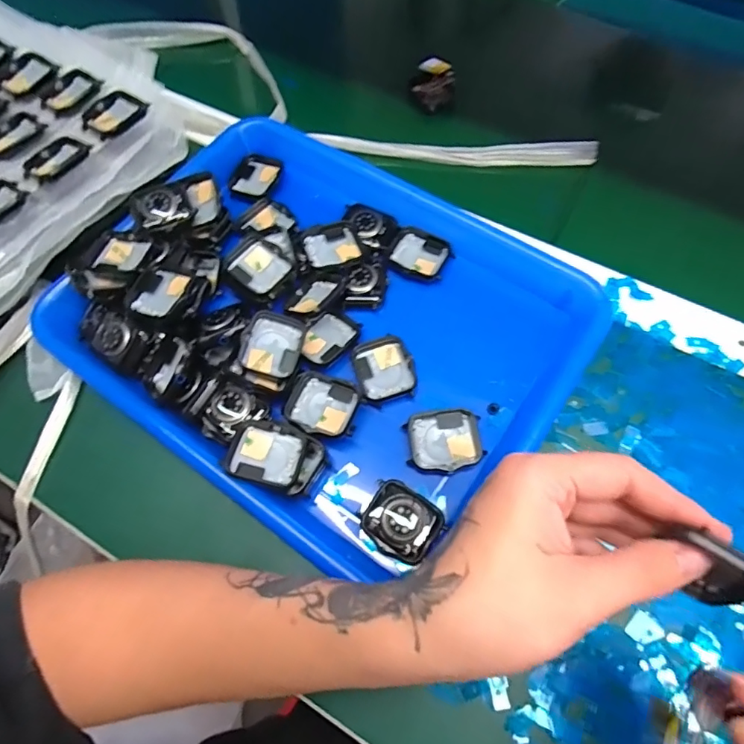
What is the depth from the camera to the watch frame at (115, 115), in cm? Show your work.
Opposite edges: (85, 129), (132, 96)
True size across the view: about 4.6 cm
Size in pixels = sqrt((132 - 85)^2 + (129 - 96)^2) = 57 px
Focal length: about 480 px
Distance from the camera = focal length * true size / size in pixels = 480 * 4.6 / 57 = 38.7 cm
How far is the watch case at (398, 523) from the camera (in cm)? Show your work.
Opposite edges: (369, 503), (433, 544)
True size across the view: about 4.5 cm
Size in pixels = sqrt((433 - 369)^2 + (544 - 503)^2) = 76 px
Distance from the camera = focal length * true size / size in pixels = 480 * 4.5 / 76 = 28.4 cm
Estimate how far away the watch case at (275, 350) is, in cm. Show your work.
Opposite edges: (279, 314), (262, 375)
True size across the view: about 4.2 cm
Size in pixels = sqrt((279 - 262)^2 + (375 - 314)^2) = 63 px
Distance from the camera = focal length * true size / size in pixels = 480 * 4.2 / 63 = 32.0 cm
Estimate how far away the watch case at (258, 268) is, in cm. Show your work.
Opposite edges: (236, 246), (282, 292)
True size across the view: about 4.7 cm
Size in pixels = sqrt((282 - 236)^2 + (292 - 246)^2) = 65 px
Distance from the camera = focal length * true size / size in pixels = 480 * 4.7 / 65 = 34.7 cm
